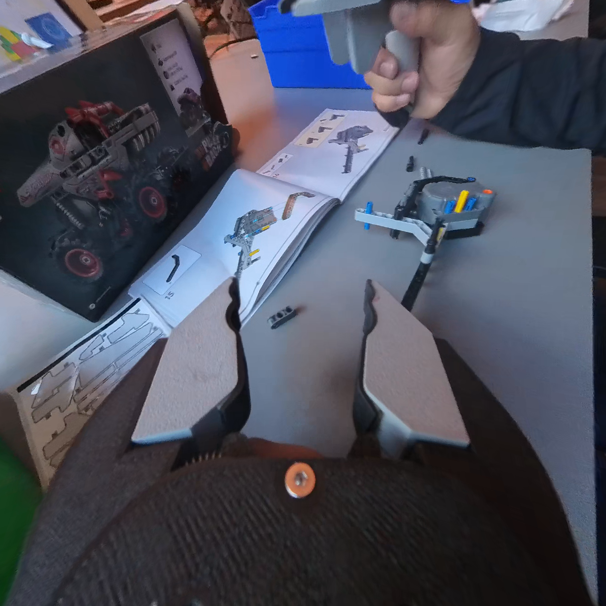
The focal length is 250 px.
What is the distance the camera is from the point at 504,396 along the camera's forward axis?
0.150m

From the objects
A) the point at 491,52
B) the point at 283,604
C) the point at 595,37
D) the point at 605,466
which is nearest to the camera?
the point at 283,604

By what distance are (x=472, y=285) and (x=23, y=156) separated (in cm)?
32.0

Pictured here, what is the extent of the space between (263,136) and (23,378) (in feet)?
1.275

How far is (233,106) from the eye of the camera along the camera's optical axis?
457mm

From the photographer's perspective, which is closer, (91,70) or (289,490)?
(289,490)

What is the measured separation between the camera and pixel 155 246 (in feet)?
0.877

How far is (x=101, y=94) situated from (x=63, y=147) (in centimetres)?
5.4

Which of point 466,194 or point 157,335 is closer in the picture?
point 466,194

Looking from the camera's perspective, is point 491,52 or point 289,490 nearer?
point 289,490

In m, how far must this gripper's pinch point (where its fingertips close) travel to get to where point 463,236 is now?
0.157

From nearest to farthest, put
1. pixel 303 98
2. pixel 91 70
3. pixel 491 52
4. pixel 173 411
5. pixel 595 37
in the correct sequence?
pixel 173 411, pixel 91 70, pixel 491 52, pixel 303 98, pixel 595 37

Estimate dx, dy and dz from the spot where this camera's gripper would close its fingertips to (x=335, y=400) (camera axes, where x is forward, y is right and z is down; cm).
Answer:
(1.2, 2.1, 7.8)

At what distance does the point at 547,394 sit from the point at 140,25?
0.403 m

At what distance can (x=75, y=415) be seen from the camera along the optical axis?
184mm

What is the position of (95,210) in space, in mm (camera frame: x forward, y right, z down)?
(209, -170, -75)

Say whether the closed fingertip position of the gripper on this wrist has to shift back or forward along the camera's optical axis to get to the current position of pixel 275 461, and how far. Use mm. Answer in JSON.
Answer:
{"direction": "back", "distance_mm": 99}

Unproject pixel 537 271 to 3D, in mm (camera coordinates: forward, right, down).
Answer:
(191, 176, -24)

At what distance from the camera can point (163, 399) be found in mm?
69

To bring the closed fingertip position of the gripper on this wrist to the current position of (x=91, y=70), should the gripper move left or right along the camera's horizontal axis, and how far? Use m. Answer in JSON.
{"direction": "left", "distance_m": 0.155}

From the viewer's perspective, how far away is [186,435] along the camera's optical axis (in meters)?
0.061

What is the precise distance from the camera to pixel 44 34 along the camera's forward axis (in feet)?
0.884

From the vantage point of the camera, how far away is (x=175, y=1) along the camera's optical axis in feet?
0.798

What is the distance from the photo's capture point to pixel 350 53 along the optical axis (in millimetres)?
213

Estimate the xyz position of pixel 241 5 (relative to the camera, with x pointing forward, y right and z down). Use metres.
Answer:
(2.244, -0.542, -2.625)

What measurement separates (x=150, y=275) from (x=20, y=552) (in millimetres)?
197

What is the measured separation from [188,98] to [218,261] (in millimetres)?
179
